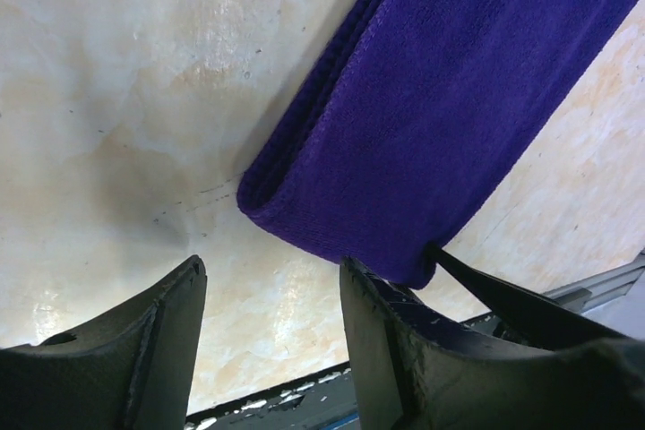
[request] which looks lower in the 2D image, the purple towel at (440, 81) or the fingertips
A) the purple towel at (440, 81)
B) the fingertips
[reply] B) the fingertips
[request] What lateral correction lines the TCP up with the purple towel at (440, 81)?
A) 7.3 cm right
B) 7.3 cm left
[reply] A) 7.3 cm right
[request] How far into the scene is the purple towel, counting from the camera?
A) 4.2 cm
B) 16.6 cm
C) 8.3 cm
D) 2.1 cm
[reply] B) 16.6 cm
